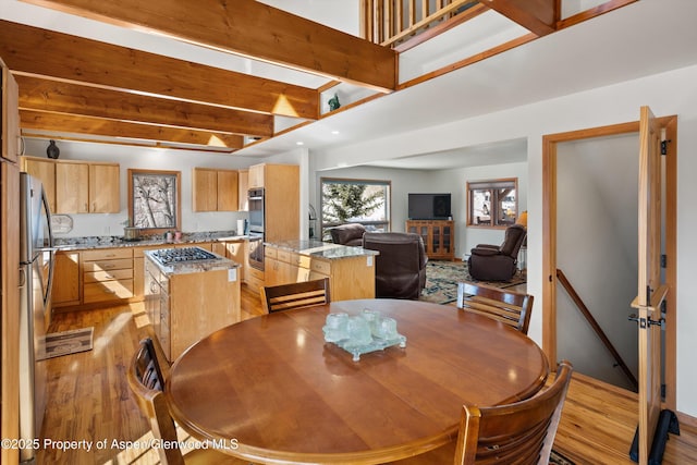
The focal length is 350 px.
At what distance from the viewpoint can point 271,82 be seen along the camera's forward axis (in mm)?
3398

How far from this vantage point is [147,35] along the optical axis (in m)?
2.61

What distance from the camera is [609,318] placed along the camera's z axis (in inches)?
157

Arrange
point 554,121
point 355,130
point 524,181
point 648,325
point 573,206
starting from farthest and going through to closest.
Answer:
point 524,181
point 355,130
point 573,206
point 554,121
point 648,325

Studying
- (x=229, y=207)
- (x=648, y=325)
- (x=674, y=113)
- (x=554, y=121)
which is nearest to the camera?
(x=648, y=325)

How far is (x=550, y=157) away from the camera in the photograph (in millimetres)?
2990

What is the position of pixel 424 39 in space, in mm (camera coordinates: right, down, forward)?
(520, -1325, 2438)

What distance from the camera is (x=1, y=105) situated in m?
1.62

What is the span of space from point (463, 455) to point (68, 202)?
6131 mm

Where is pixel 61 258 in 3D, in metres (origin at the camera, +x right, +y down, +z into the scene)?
(-3.88, 0.35, 4.79)

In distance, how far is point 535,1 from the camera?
1728mm

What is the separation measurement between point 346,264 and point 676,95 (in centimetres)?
300

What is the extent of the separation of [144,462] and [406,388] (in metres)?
1.73

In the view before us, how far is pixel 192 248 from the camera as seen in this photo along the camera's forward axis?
4293 millimetres

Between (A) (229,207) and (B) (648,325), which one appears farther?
(A) (229,207)

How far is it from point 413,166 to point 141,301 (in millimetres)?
6473

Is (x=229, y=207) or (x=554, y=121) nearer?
(x=554, y=121)

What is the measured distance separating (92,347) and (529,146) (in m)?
4.70

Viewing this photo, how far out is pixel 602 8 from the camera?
5.50 feet

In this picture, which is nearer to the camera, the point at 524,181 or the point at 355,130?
the point at 355,130

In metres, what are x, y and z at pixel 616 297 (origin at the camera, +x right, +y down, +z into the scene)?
(3.05, 0.74, 4.03)

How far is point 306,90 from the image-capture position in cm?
362

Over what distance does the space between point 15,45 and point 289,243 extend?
3.57 m
